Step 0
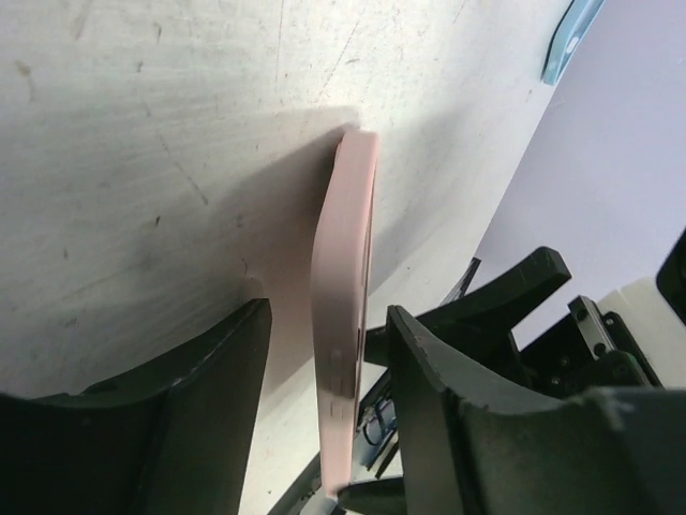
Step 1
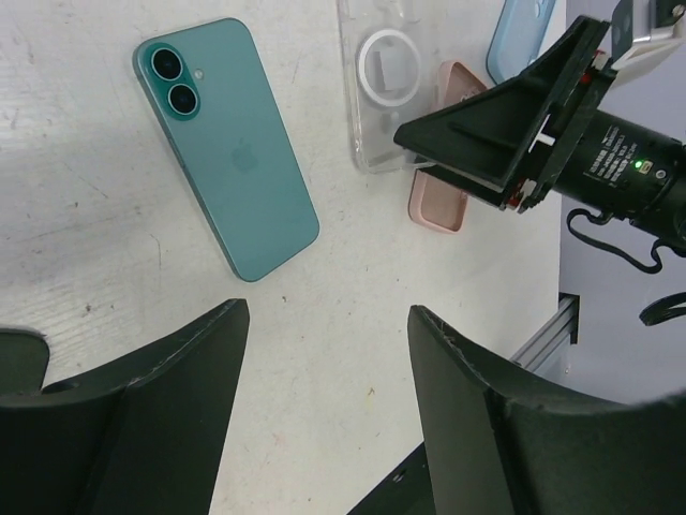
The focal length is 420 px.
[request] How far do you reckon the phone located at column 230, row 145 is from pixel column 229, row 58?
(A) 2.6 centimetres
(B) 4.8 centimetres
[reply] (B) 4.8 centimetres
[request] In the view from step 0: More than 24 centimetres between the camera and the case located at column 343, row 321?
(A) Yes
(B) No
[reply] (B) No
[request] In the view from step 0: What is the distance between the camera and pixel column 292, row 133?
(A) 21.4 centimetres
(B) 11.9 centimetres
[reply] (B) 11.9 centimetres
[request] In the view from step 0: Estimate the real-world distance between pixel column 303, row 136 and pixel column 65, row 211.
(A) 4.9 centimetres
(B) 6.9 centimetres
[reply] (B) 6.9 centimetres
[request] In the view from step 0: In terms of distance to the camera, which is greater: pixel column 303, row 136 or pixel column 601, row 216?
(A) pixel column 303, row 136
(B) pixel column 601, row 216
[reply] (B) pixel column 601, row 216
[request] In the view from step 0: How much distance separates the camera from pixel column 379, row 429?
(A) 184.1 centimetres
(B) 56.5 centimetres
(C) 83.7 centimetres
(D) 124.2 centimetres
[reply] (B) 56.5 centimetres
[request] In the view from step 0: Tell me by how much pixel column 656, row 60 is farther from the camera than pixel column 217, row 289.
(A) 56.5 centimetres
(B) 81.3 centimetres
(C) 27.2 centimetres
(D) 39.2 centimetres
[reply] (D) 39.2 centimetres
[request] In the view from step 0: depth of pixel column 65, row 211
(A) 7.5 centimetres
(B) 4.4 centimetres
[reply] (A) 7.5 centimetres
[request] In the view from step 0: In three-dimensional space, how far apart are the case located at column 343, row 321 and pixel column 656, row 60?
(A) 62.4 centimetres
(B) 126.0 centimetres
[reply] (A) 62.4 centimetres
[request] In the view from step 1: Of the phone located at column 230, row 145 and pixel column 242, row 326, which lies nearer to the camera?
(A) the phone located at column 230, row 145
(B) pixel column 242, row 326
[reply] (B) pixel column 242, row 326
